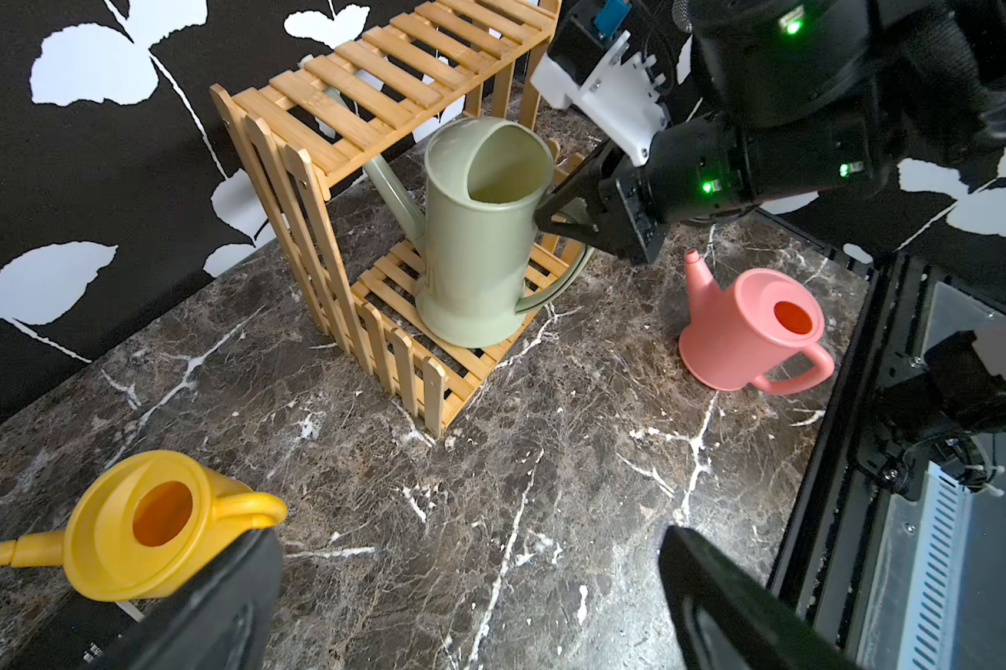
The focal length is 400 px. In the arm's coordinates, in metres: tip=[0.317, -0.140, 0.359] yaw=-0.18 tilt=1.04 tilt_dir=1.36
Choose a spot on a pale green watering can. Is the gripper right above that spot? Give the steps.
Pale green watering can: pixel (467, 271)
Spot straight below the gripper: (448, 581)
Error right in the image ~ 0.011 m
Error up in the image ~ 0.232 m
Image right, in the arm's axes = (cos(yaw), sin(yaw)) = (cos(-0.18), sin(-0.18)) = (0.984, -0.179)
Image up, in the arm's axes = (-sin(yaw), cos(yaw)) = (0.179, 0.984)
Move = error right * image right + error up * image up = 0.011 * (0.984, -0.179) + 0.232 * (0.179, 0.984) = (0.052, 0.226) m
Goal = tip + move = (0.317, -0.140) + (0.052, 0.226) = (0.369, 0.086) m
Distance to move = sqrt(0.052**2 + 0.226**2) = 0.232 m
Lined up (within 0.02 m)? 0.232 >= 0.02, so no
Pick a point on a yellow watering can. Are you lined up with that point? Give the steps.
Yellow watering can: pixel (157, 516)
Spot straight below the gripper: (448, 581)
Error right in the image ~ -0.226 m
Error up in the image ~ 0.038 m
Image right, in the arm's axes = (cos(yaw), sin(yaw)) = (cos(-0.18), sin(-0.18)) = (0.984, -0.179)
Image up, in the arm's axes = (-sin(yaw), cos(yaw)) = (0.179, 0.984)
Move = error right * image right + error up * image up = -0.226 * (0.984, -0.179) + 0.038 * (0.179, 0.984) = (-0.216, 0.078) m
Goal = tip + move = (0.317, -0.140) + (-0.216, 0.078) = (0.101, -0.062) m
Distance to move = sqrt((-0.216)**2 + 0.078**2) = 0.230 m
Lined up (within 0.02 m)? 0.230 >= 0.02, so no
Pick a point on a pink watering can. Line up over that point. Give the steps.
Pink watering can: pixel (758, 322)
Spot straight below the gripper: (448, 581)
Error right in the image ~ 0.318 m
Error up in the image ~ 0.213 m
Image right, in the arm's axes = (cos(yaw), sin(yaw)) = (cos(-0.18), sin(-0.18)) = (0.984, -0.179)
Image up, in the arm's axes = (-sin(yaw), cos(yaw)) = (0.179, 0.984)
Move = error right * image right + error up * image up = 0.318 * (0.984, -0.179) + 0.213 * (0.179, 0.984) = (0.351, 0.153) m
Goal = tip + move = (0.317, -0.140) + (0.351, 0.153) = (0.668, 0.013) m
Distance to move = sqrt(0.351**2 + 0.153**2) = 0.383 m
Already lined up (within 0.02 m)? 0.383 >= 0.02, so no
